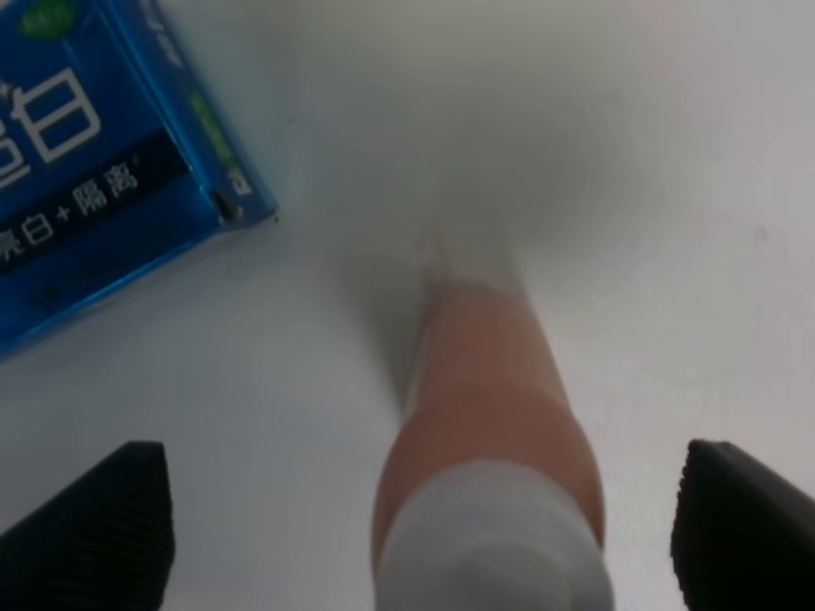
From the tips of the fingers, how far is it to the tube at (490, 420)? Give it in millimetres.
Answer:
approx 23 millimetres
